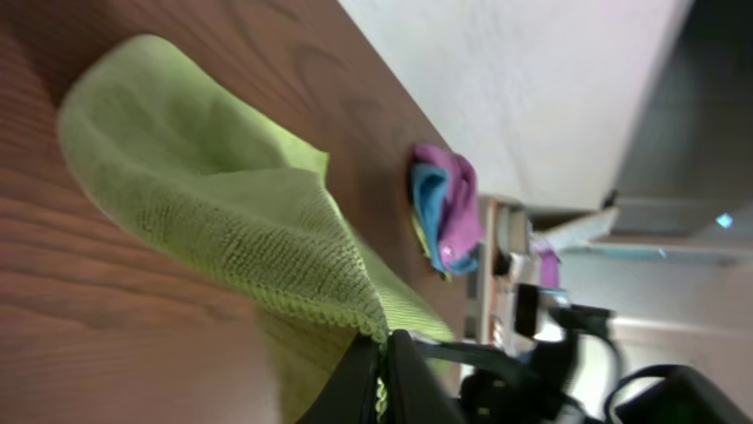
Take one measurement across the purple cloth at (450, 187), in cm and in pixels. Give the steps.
True span ≈ 21.4 cm
Edges: (441, 148), (467, 253)
Span in pixels = sqrt((467 - 441)^2 + (253 - 148)^2) = 108 px
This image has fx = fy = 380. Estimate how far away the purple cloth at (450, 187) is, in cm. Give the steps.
Distance from the camera = focal length * true span / span in pixels = 380 * 21.4 / 108 = 75.3 cm
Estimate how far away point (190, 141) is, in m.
0.26
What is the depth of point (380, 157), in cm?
54.8
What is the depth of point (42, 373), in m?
0.19
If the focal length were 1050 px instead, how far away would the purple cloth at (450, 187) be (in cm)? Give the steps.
Distance from the camera = focal length * true span / span in pixels = 1050 * 21.4 / 108 = 208.1 cm
